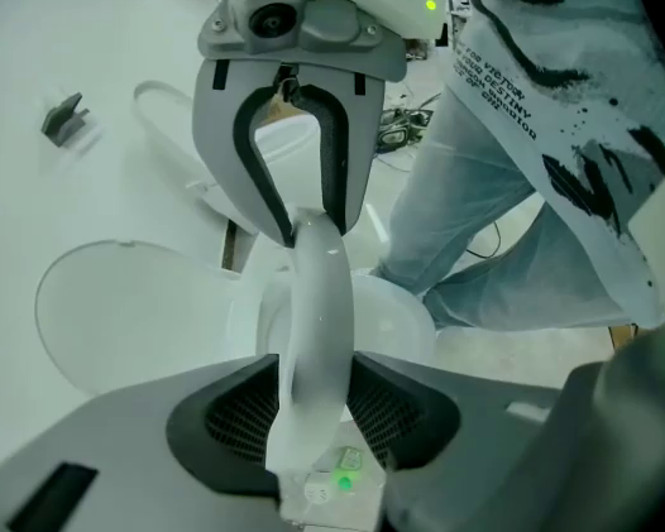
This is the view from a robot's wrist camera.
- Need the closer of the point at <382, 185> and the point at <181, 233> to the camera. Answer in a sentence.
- Checking the point at <382, 185> against the point at <181, 233>, the one with less depth is the point at <181, 233>.
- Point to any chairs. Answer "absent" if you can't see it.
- absent
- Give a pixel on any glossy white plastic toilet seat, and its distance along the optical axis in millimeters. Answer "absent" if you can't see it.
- <323, 310>, 102 mm
